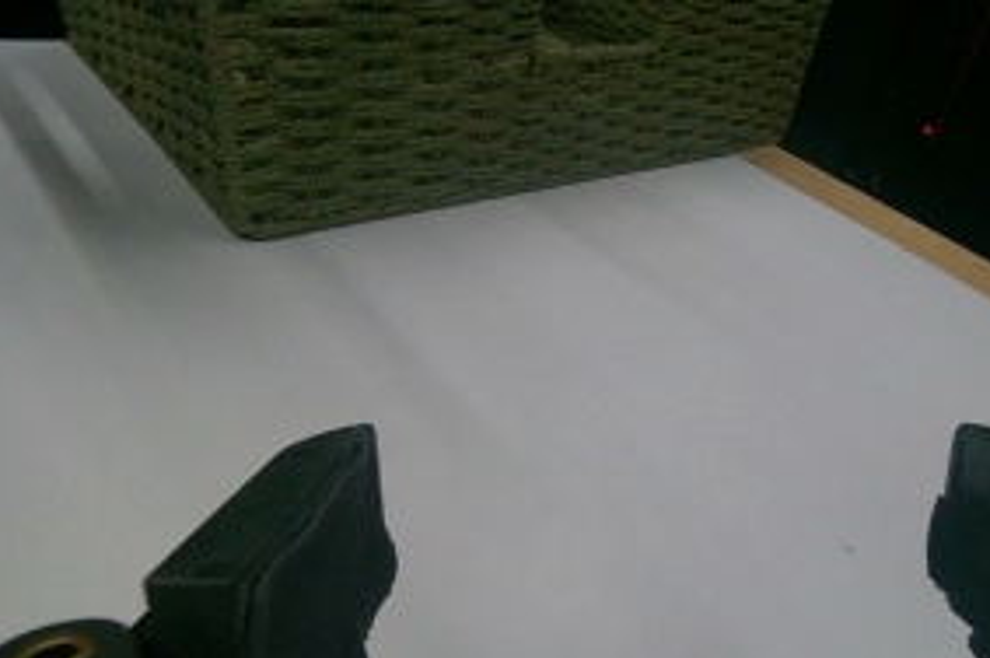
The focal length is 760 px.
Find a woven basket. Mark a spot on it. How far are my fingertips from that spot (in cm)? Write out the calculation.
Where the fingertips would meet: pixel (653, 463), depth ≈ 11.2 cm
Woven basket: pixel (341, 113), depth ≈ 31.9 cm
Forward = object depth - fingertip depth = 31.9 - 11.2 = 20.7 cm
Right of the fingertips ≈ -11.5 cm
Down from the fingertips ≈ -13.5 cm
Straight-line distance = √(forward² + right² + down²) = √(20.7² + (-11.5)² + (-13.5)²) = 27.3 cm
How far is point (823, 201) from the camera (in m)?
0.480
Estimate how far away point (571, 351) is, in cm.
30.8
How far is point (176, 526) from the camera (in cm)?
21.6
